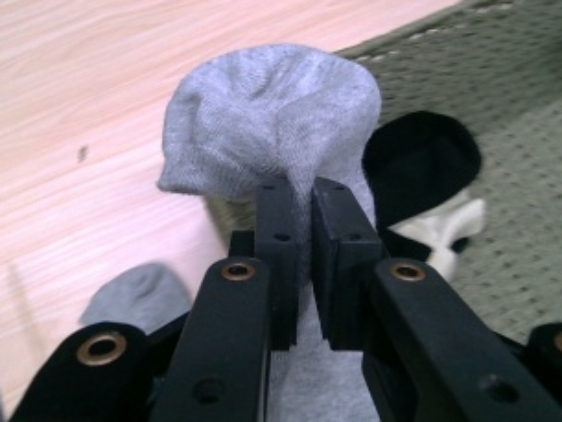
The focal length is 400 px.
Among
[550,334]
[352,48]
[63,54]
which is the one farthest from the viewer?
[63,54]

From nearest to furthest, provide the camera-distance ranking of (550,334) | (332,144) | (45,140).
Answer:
(550,334)
(332,144)
(45,140)

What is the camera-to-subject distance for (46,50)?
1.238 feet

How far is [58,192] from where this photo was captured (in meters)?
0.327

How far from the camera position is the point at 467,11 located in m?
0.256

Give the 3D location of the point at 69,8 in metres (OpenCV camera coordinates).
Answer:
(-0.213, -0.204, 0.396)

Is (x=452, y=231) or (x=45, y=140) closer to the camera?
(x=452, y=231)

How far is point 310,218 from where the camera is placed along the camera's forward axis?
11.9cm

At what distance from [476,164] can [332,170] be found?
0.197m

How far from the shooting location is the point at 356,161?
15.5cm

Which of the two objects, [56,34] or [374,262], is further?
[56,34]

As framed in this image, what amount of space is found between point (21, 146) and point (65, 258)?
4.51 inches

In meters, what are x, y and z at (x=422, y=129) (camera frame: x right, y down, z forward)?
(0.112, -0.064, 0.318)

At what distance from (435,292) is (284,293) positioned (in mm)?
31

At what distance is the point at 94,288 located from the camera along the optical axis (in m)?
0.301

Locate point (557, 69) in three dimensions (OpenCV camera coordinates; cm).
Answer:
(25.7, -13.2, 37.4)

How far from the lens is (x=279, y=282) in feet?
0.283

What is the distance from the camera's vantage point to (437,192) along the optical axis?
29.0 cm

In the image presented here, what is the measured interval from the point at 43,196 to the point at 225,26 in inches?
9.11

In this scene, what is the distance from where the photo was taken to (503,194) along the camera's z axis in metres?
0.328

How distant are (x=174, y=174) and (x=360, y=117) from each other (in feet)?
0.233

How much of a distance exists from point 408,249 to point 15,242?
29.9 centimetres

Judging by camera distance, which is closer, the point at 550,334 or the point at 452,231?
the point at 550,334
